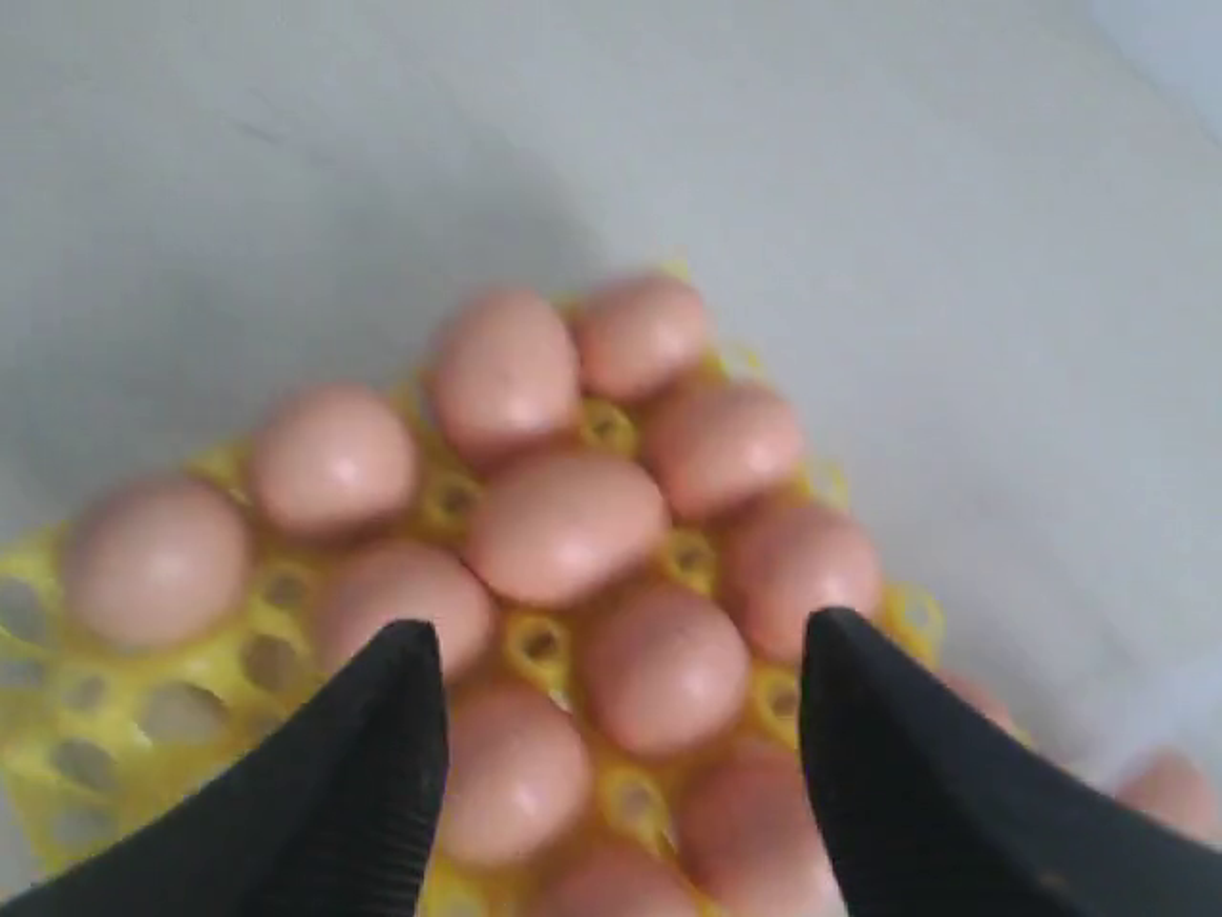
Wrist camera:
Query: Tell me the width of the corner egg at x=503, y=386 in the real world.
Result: 0.042 meters.
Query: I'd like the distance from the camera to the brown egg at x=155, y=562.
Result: 0.218 meters.
